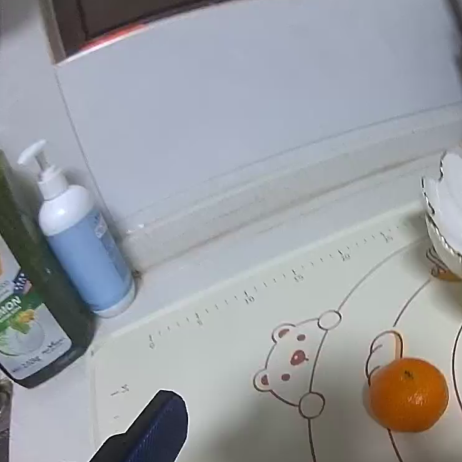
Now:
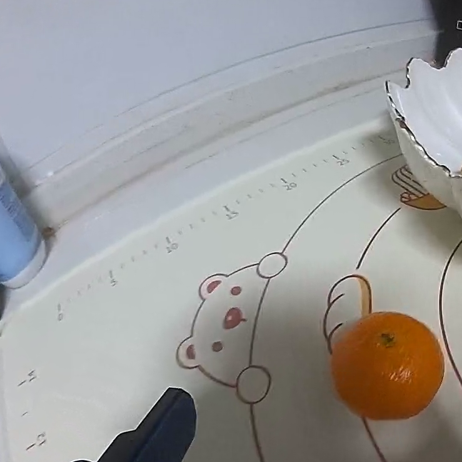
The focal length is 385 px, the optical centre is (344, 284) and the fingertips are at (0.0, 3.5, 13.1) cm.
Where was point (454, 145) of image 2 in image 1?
out of view
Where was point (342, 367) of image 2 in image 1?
[375, 394]
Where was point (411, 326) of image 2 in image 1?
[426, 367]
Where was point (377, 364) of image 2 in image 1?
[399, 391]
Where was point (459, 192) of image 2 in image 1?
out of view
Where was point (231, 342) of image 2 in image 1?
[296, 375]
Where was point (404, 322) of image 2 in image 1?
[422, 364]
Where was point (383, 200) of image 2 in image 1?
[418, 273]
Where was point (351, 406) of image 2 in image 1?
[380, 421]
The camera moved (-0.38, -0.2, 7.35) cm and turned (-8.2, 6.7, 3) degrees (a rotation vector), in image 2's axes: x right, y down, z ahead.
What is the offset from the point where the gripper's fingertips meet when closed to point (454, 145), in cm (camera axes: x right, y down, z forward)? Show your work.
In image 1: out of view, so can't triangulate
Estimated depth ≈ 27.7 cm
Right of the camera ≈ 8.6 cm
Down from the camera ≈ -10.8 cm
From the fingertips = (right, down, depth) − fingertips = (8.6, -10.8, 27.7) − (0.0, 3.5, 13.1) = (8.6, -14.3, 14.6) cm
Between the fingers? no
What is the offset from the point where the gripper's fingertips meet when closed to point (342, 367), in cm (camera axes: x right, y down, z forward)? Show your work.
In image 1: (375, 394)
Lens distortion: small
Without the rotation = (375, 394) rotated by (8.2, -6.7, -3) degrees = (334, 336)
Disparity in y = 336 − 367 = -31 px
Pixels from centre = 336 − 284 = 52 px
Depth = (focal length × move down − pixels from centre × move ahead) / disparity = (385 × (-0.2) − 52 × 7.35) / (-31) = (-77 − 382.2) / (-31) = -459.2 / (-31) = 14.8 cm
Right of the camera = (x − centre x) × depth / focal length = (342 − 344) × 14.8 / 385 = -0.1 cm
Down from the camera = (y − centre y) × depth / focal length = (367 − 284) × 14.8 / 385 = 3.2 cm
From the fingertips = (right, down, depth) − fingertips = (-0.1, 3.2, 14.8) − (0.0, 3.5, 13.1) = (-0.1, -0.3, 1.7) cm
Between the fingers? no
